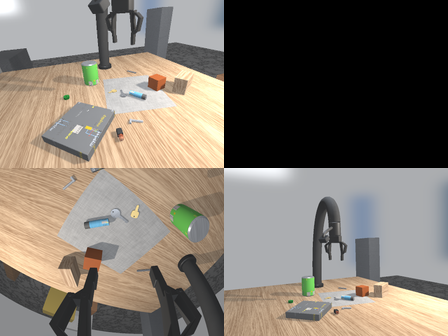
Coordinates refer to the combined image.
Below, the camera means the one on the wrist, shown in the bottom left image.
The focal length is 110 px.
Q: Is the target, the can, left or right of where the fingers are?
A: Right
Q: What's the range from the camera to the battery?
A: 30.1 centimeters
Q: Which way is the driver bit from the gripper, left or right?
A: Right
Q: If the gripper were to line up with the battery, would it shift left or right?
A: Left
